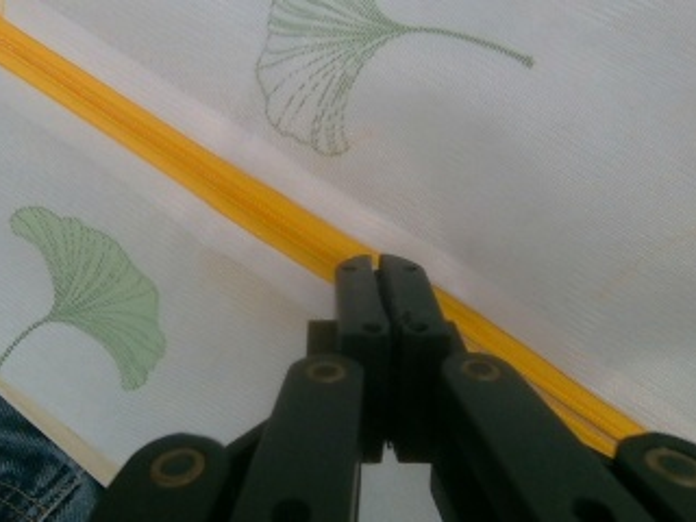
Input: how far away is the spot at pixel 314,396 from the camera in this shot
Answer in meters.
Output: Somewhere near 0.064 m.
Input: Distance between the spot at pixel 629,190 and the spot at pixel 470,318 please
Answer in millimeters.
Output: roughly 51 mm
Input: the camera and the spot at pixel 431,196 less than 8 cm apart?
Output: no
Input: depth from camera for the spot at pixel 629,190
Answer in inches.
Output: The camera is 4.7 in from the spot at pixel 629,190.
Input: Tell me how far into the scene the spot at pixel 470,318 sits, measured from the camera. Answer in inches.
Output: It's roughly 4.6 in from the lens.
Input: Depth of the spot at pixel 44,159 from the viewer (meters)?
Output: I'd estimate 0.139 m.
